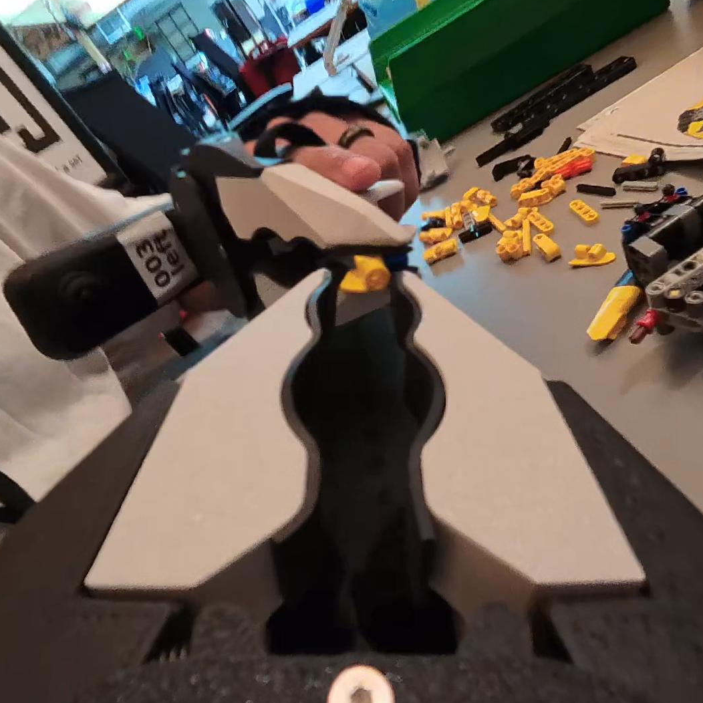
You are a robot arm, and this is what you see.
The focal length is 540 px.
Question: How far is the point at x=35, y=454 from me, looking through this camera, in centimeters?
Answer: That's 30.6 cm.

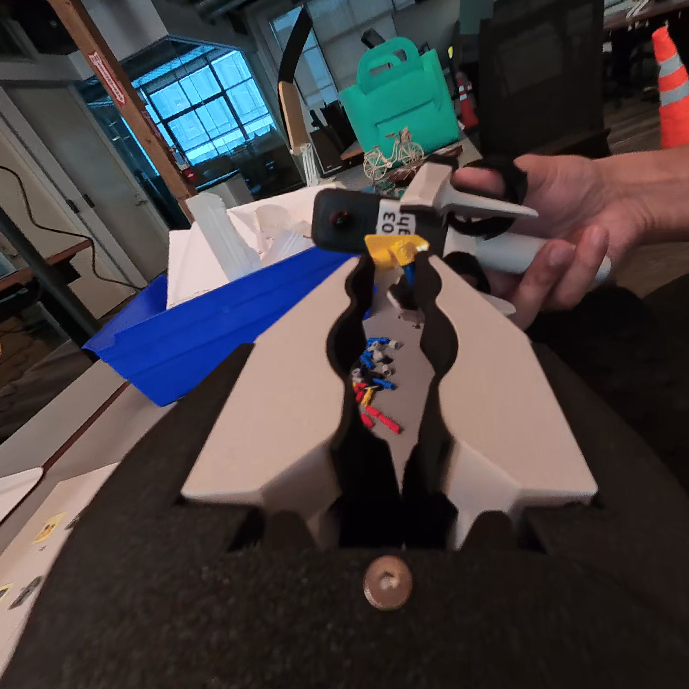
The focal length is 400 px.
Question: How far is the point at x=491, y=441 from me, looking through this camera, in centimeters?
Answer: That's 7.1 cm.

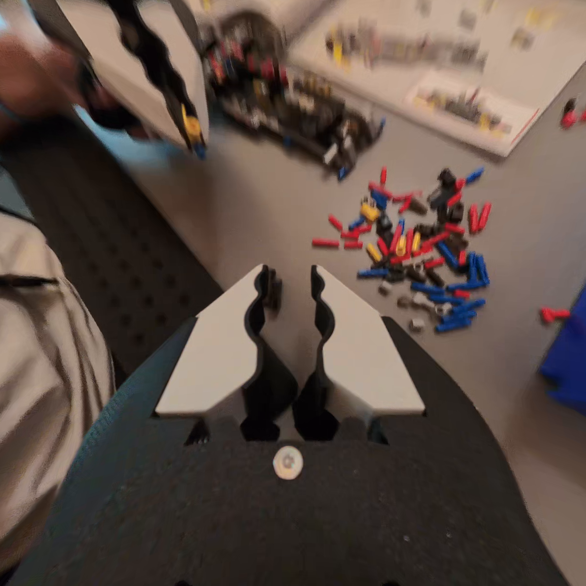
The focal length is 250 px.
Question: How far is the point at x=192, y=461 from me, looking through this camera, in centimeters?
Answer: That's 5.0 cm.

